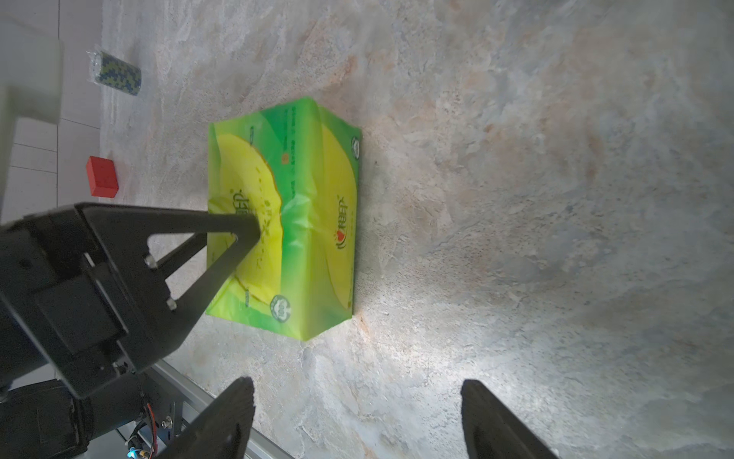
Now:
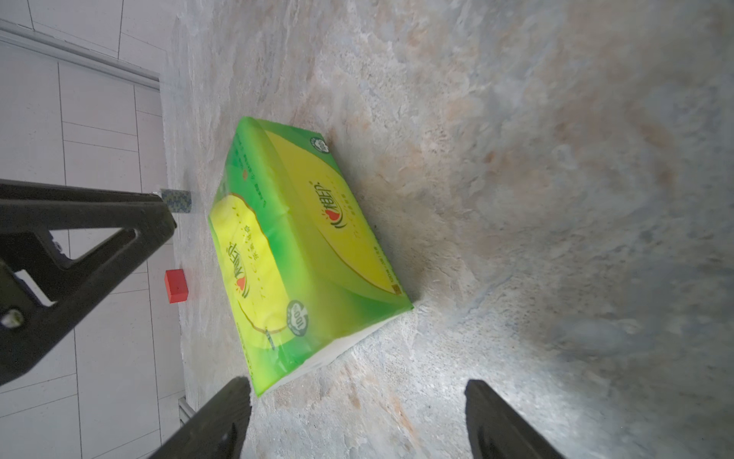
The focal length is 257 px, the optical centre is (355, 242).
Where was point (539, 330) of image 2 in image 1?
[486, 262]
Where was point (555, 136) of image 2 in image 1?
[538, 126]
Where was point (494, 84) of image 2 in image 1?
[509, 70]
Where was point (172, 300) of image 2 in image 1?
[95, 193]
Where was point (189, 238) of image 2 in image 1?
[129, 125]
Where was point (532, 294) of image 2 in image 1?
[489, 237]
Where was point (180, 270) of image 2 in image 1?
[109, 161]
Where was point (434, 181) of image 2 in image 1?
[439, 136]
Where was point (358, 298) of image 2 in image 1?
moved
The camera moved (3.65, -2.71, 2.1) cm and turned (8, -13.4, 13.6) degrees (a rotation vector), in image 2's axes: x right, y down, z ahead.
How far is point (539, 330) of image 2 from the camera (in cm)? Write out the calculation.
Match in image 1: (486, 262)
Lens distortion: small
With the camera's turn undone = (486, 262) rotated by (-8, 13.4, -13.6) degrees = (582, 260)
Disparity in y = 260 - 330 = -70 px
Pixels from centre = 260 - 242 = 18 px
Depth = (focal length * move down - pixels from centre * move ahead) / disparity = (257 * (-2.71) - 18 * 2.1) / (-70) = (-696.47 - 37.8) / (-70) = -734.27 / (-70) = 10.5 cm
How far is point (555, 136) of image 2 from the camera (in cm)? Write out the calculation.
Match in image 1: (538, 126)
Lens distortion: small, but non-square pixels can throw off triangulation
Depth ~ 10.4 cm
